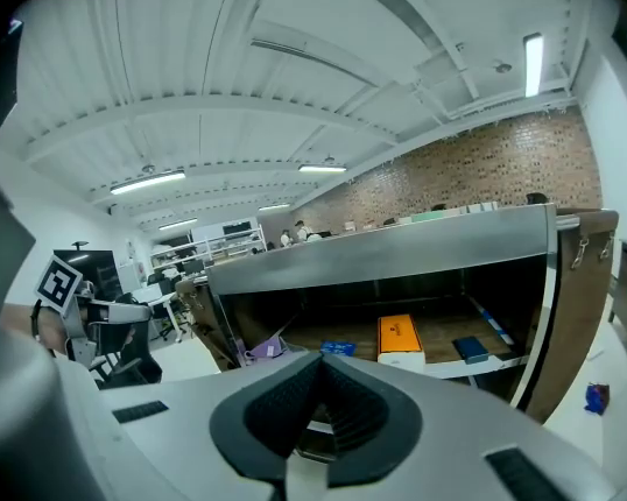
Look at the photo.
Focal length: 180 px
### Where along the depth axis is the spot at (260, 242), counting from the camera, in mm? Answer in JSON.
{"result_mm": 5290}

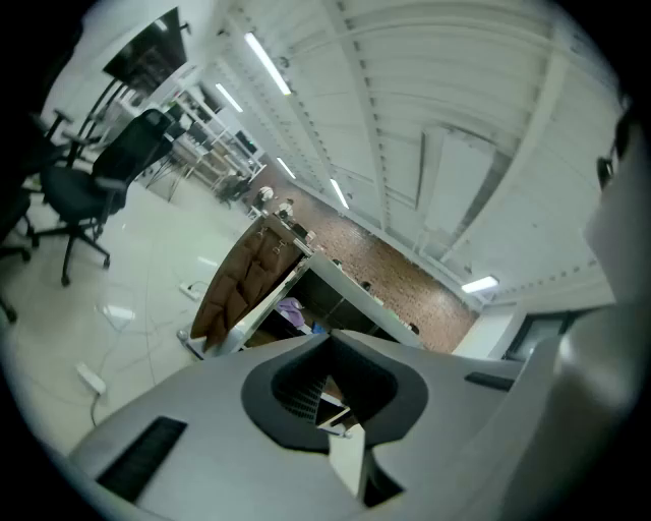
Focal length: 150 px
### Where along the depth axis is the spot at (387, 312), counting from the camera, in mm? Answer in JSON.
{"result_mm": 654}

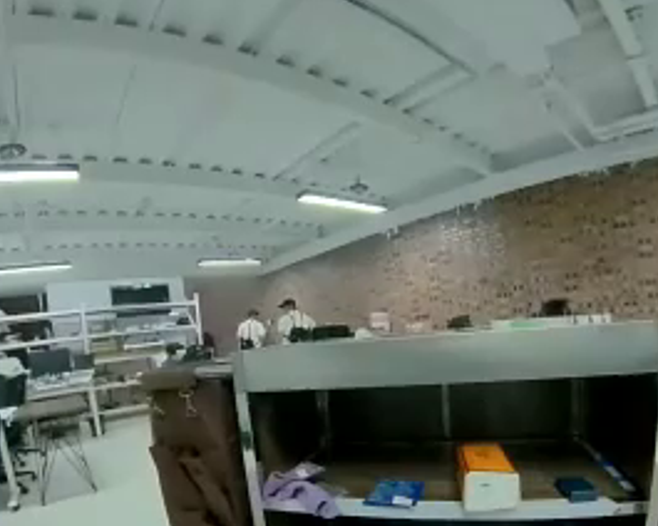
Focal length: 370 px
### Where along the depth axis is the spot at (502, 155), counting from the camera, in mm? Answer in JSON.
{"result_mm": 4069}

